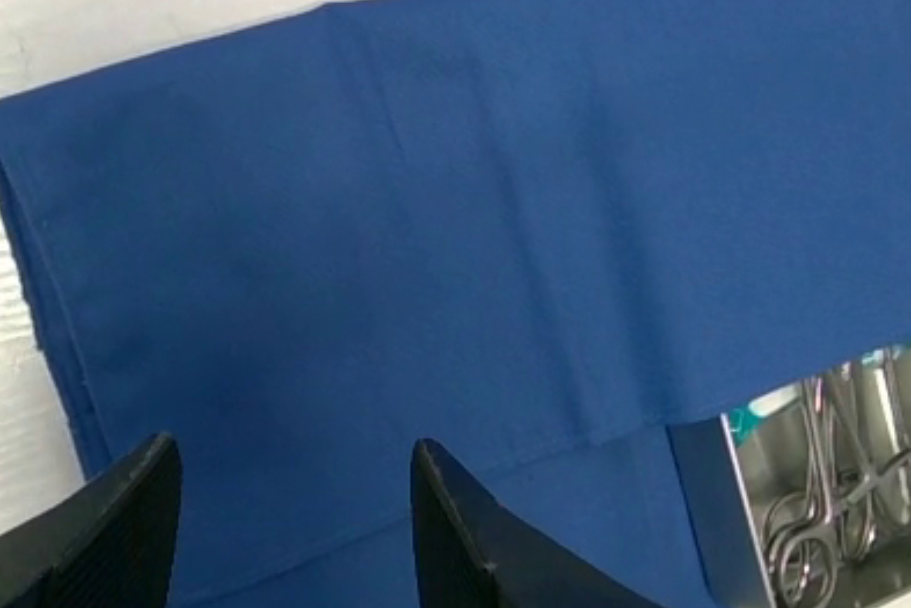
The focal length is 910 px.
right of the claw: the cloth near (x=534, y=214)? yep
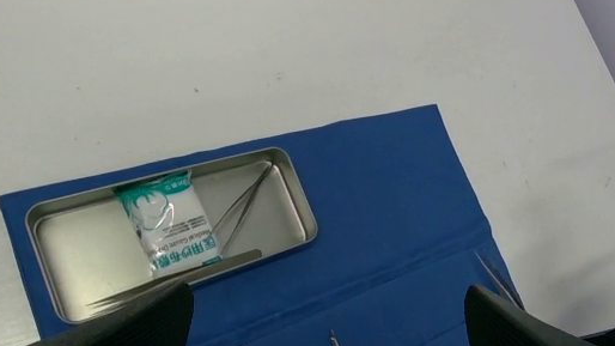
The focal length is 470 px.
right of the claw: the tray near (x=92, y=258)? nope
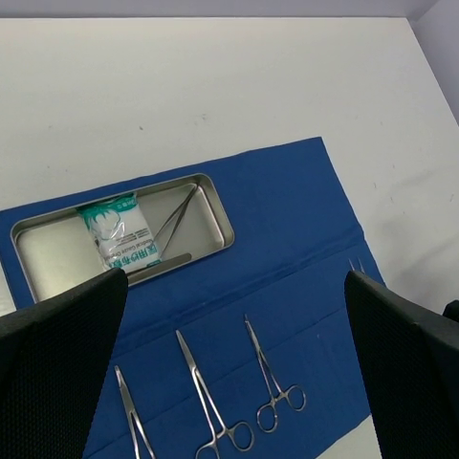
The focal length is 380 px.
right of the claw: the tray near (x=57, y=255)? nope
